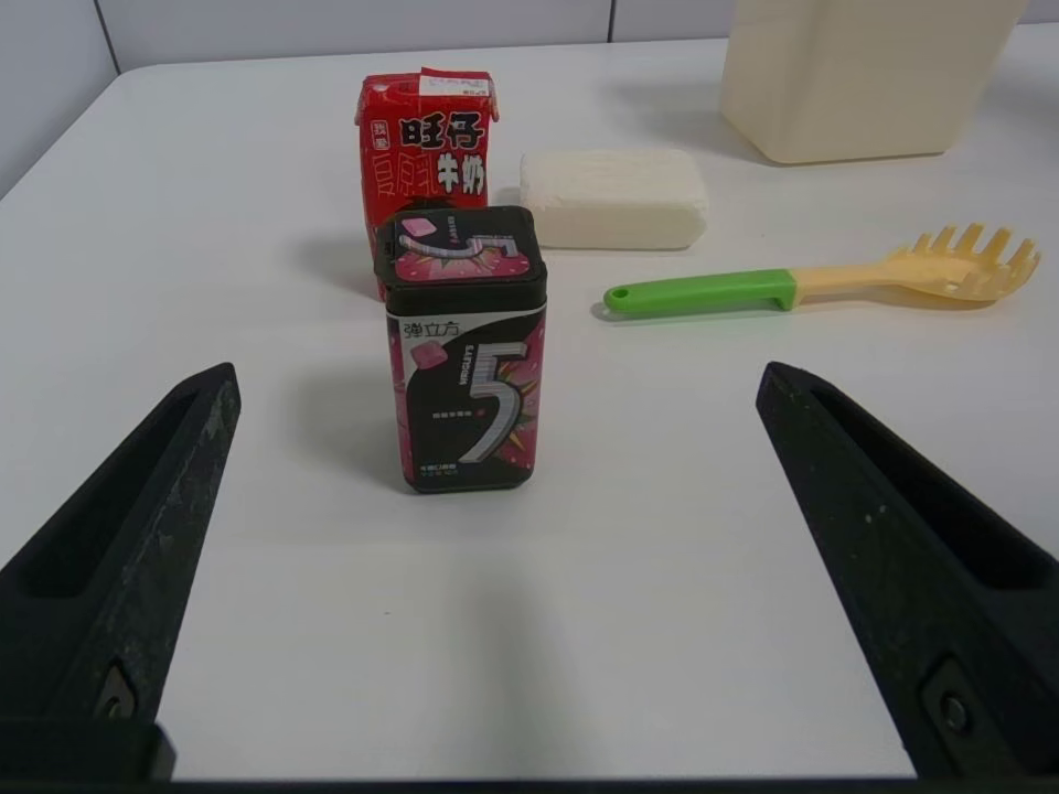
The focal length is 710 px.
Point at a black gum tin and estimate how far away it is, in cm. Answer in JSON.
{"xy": [463, 352], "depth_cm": 18.3}
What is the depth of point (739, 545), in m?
0.203
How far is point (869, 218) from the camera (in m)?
0.342
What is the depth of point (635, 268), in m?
0.314
